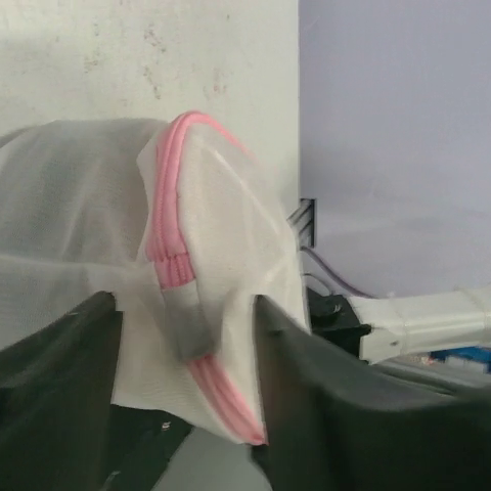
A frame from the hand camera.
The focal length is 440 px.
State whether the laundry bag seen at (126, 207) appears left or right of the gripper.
left

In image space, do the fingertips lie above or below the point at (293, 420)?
above

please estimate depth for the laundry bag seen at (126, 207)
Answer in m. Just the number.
0.181

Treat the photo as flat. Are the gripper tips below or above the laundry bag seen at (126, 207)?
below

